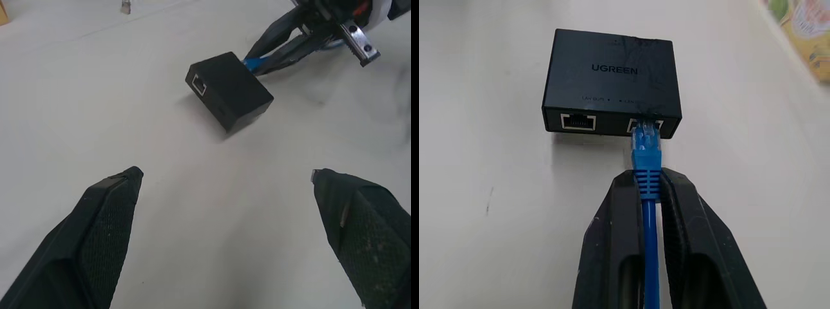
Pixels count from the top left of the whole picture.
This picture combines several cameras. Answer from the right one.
> Edge to edge, how wide is the small black box located at (610, 82) in inches?
2.1 in.
> Camera-to-small black box located at (610, 82) range in inches?
4.0 in.
